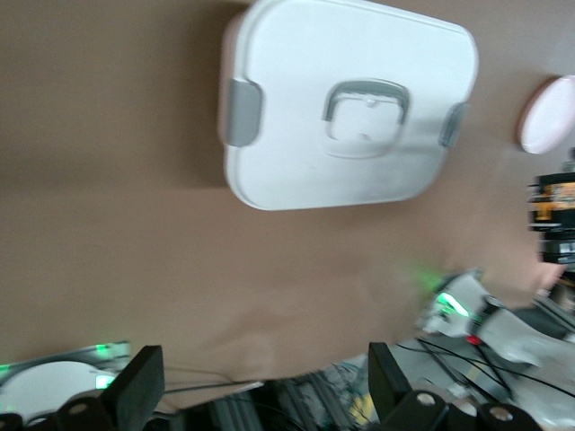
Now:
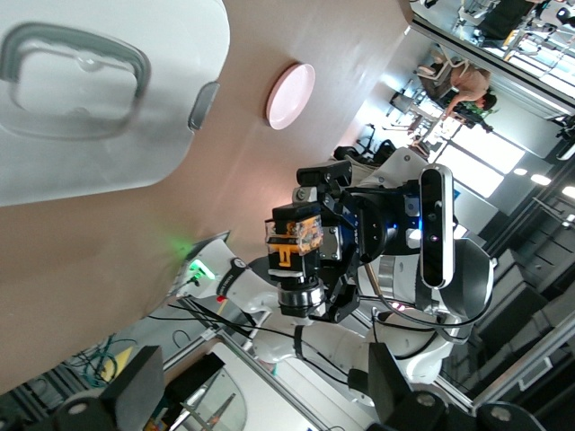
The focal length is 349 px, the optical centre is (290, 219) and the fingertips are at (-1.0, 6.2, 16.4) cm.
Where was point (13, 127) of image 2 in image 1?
[327, 151]
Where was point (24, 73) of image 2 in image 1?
[335, 114]
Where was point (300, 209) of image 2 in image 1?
[563, 175]
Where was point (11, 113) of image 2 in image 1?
[327, 142]
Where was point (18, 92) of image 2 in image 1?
[332, 128]
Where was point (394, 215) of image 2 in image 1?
out of view
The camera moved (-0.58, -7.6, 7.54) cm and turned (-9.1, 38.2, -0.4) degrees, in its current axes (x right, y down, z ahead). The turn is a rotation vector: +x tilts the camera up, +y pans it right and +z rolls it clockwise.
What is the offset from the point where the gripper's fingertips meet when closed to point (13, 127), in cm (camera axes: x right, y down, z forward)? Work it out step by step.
Same point in image 1: (327, 151)
Lens distortion: small
With the camera's turn undone = (327, 151) rotated by (9.1, -38.2, 0.4) degrees = (66, 70)
Parallax in y = 70 − 127 = -57 px
Pixels from centre = 70 − 219 = -149 px
Depth = (focal length × move down − pixels from centre × move ahead) / parallax = (349 × (-7.6) − (-149) × 7.54) / (-57) = (-2652.4 − (-1123.46)) / (-57) = -1528.94 / (-57) = 26.8 cm
Right of the camera ≈ -21.5 cm
Down from the camera ≈ -7.2 cm
From the fingertips = (right, down, depth) − fingertips = (-21.5, -7.2, 26.8) − (-1.0, 6.2, 16.4) = (-20.5, -13.4, 10.4) cm
If I closed now, would that point be between the fingertips? no
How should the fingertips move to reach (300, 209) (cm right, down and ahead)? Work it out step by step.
Same point in image 1: (563, 175)
Lens distortion: small
With the camera's turn undone = (563, 175) rotated by (9.1, -38.2, 0.4) degrees = (292, 132)
Parallax in y = 132 − 209 = -77 px
Pixels from centre = 132 − 219 = -87 px
Depth = (focal length × move down − pixels from centre × move ahead) / parallax = (349 × (-7.6) − (-87) × 7.54) / (-77) = (-2652.4 − (-655.98)) / (-77) = -1996.42 / (-77) = 25.9 cm
Right of the camera = (x − centre x) × depth / focal length = (300 − 290) × 25.9 / 349 = 0.7 cm
Down from the camera = (y − centre y) × depth / focal length = (209 − 219) × 25.9 / 349 = -0.7 cm
From the fingertips = (right, down, depth) − fingertips = (0.7, -0.7, 25.9) − (-1.0, 6.2, 16.4) = (1.7, -6.9, 9.5) cm
If I closed now, would that point be between the fingertips? no
